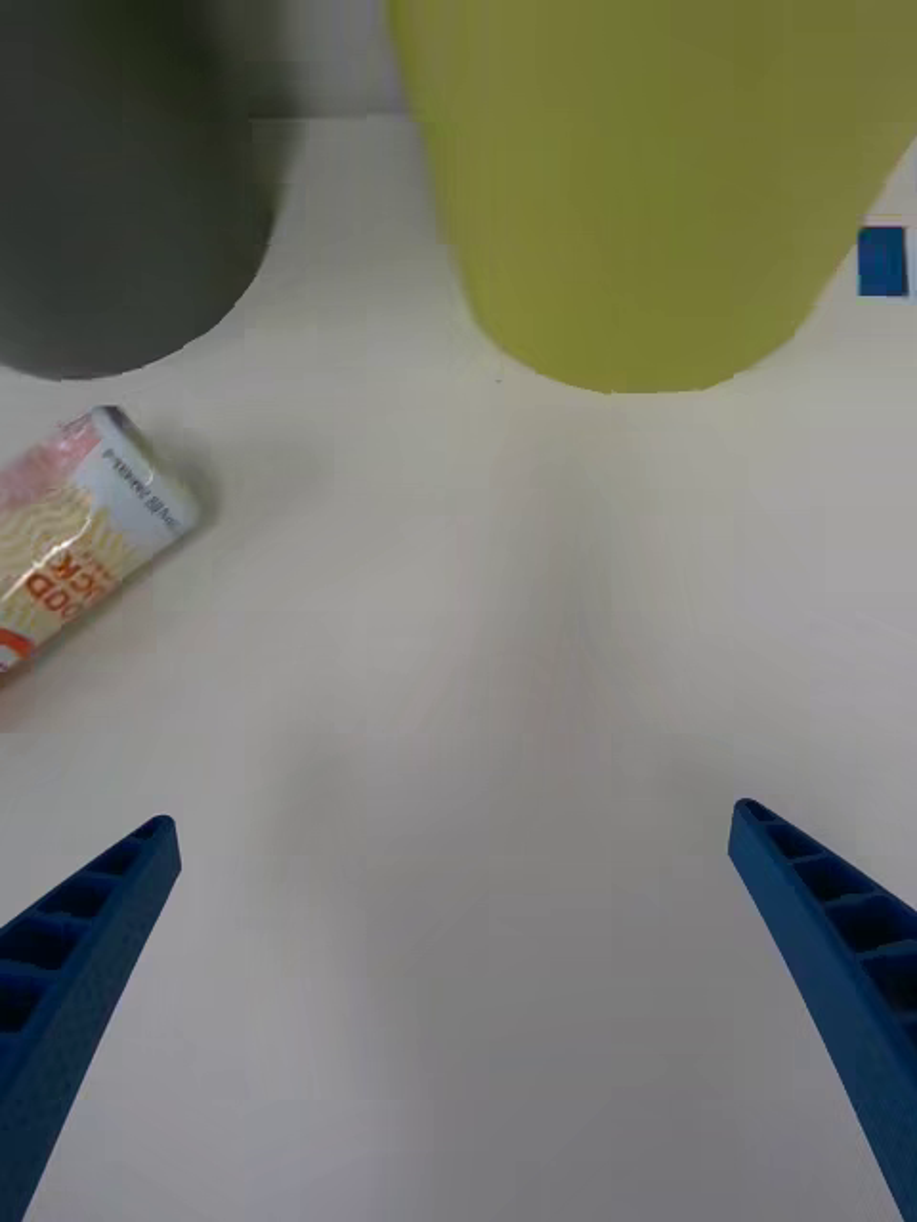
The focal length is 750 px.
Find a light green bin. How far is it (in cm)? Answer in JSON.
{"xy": [652, 182], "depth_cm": 20.1}
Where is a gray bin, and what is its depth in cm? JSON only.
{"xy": [115, 193], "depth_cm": 26.3}
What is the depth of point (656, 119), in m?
0.184
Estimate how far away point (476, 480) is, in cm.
28.8
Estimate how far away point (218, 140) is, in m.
0.290
